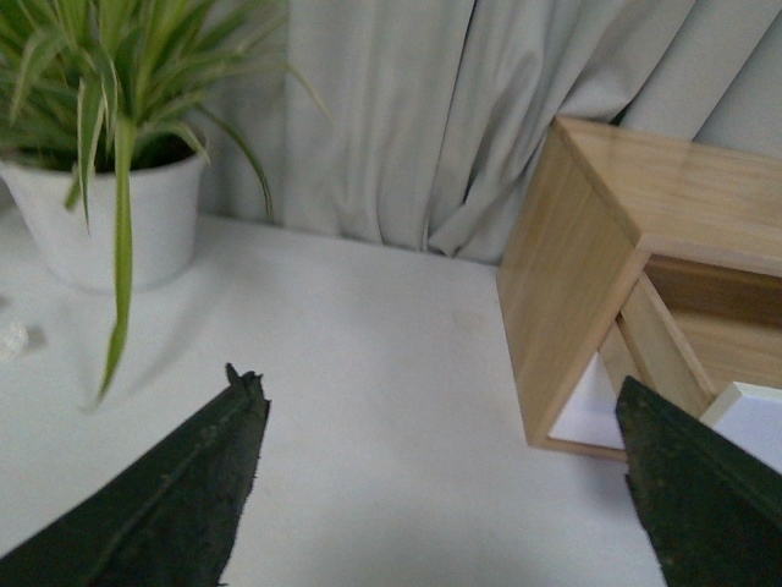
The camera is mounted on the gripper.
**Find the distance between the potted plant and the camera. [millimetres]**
272mm

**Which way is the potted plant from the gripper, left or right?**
left

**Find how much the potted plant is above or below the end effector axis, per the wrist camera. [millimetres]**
up: 39mm

